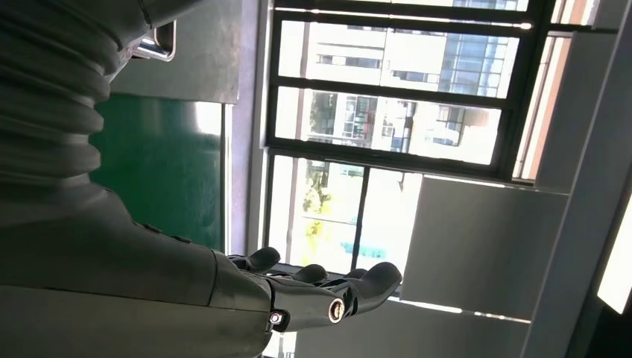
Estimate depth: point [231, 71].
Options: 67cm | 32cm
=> 67cm
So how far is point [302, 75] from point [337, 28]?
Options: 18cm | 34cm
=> 34cm
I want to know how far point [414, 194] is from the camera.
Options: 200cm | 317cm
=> 200cm
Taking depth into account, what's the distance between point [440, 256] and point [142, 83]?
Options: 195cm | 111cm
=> 195cm
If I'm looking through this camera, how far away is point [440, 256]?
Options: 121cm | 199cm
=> 199cm
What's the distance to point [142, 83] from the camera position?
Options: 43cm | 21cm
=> 43cm
